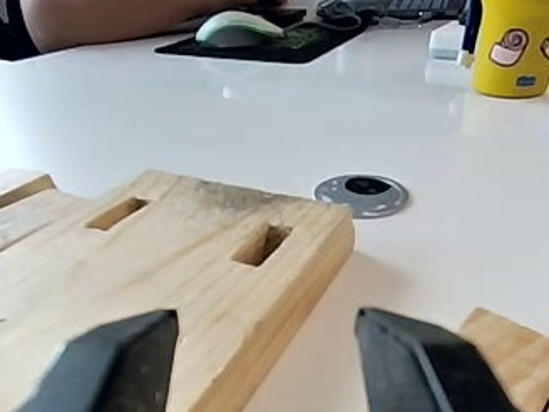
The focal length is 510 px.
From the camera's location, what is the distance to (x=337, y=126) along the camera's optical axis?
0.456m

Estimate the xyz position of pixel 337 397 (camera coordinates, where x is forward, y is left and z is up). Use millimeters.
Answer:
(177, -23, -69)

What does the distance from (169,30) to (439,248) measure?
750mm

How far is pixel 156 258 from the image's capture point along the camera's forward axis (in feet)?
0.733

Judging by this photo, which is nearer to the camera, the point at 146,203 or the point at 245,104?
the point at 146,203

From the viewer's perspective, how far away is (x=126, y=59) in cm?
74.1

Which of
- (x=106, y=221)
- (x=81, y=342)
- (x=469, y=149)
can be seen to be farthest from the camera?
(x=469, y=149)

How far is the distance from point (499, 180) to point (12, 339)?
30.2cm

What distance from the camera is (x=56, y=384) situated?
67mm

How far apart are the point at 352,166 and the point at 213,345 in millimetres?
230

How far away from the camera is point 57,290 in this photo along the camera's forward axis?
0.669 ft

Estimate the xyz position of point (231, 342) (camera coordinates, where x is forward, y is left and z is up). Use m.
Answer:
(0.172, 0.015, -0.047)

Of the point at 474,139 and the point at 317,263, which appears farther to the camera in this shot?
the point at 474,139

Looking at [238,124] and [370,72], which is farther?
[370,72]

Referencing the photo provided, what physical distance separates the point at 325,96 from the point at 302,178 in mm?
200

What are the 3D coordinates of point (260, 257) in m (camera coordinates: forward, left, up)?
(0.240, 0.007, -0.024)

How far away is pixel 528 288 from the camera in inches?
9.35

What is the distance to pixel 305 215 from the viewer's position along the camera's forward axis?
10.10 inches

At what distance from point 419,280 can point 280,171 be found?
0.154 m

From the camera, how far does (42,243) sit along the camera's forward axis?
0.239m

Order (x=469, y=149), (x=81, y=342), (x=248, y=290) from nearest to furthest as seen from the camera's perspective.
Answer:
(x=81, y=342)
(x=248, y=290)
(x=469, y=149)

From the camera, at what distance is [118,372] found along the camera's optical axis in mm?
69

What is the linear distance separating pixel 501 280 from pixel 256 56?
0.536m
